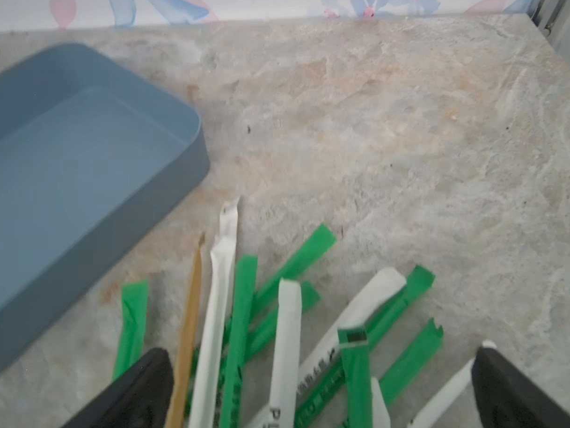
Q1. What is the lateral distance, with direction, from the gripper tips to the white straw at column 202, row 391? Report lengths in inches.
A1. The horizontal offset in the image from the tool tip to the white straw at column 202, row 391 is 2.5 inches to the left.

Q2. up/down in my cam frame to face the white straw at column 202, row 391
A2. Going by the hand-eye camera, the hand must shift toward the white straw at column 202, row 391 down.

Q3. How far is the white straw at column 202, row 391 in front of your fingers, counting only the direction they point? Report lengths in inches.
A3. Depth-wise, along the approach, the white straw at column 202, row 391 lies in front of the fingers by 1.3 inches.

